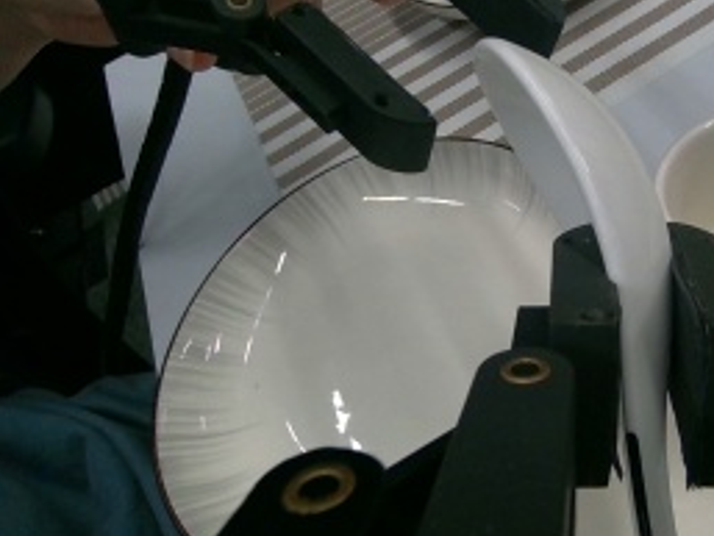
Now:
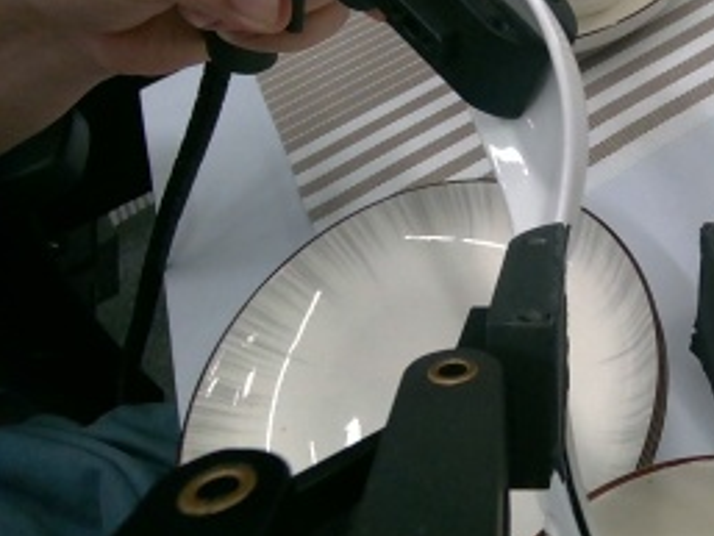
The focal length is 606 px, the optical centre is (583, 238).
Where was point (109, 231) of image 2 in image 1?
[94, 217]
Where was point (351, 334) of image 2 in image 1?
[319, 294]
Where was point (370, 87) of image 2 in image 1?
hidden
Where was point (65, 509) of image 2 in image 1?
[53, 473]
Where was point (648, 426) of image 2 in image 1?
hidden
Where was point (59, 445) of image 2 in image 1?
[43, 414]
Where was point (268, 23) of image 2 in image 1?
moved
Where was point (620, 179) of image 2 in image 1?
hidden
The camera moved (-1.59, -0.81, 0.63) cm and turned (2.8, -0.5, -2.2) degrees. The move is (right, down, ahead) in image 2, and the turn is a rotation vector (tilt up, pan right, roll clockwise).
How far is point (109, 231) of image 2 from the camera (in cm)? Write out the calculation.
Match in image 1: (94, 217)
Lens distortion: small
Corrected for the turn = (94, 217) rotated by (-2.8, 0.5, 2.2) degrees = (104, 228)
Parallax in x = 104 - 109 = -5 px, too small to triangulate
Depth ≈ 143.5 cm
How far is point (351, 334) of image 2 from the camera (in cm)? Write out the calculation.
Match in image 1: (319, 294)
Lens distortion: small
Corrected for the turn = (319, 294) rotated by (-2.8, 0.5, 2.2) degrees = (321, 314)
Parallax in x = 321 - 351 = -30 px
Pixels from centre = 321 - 583 = -262 px
Depth = (focal length · move right - pixels from centre · move ahead) / parallax = (606 · (-1.59) - (-262) · 0.63) / (-30) = (-963.54 - (-165.06)) / (-30) = -798.48 / (-30) = 26.6 cm
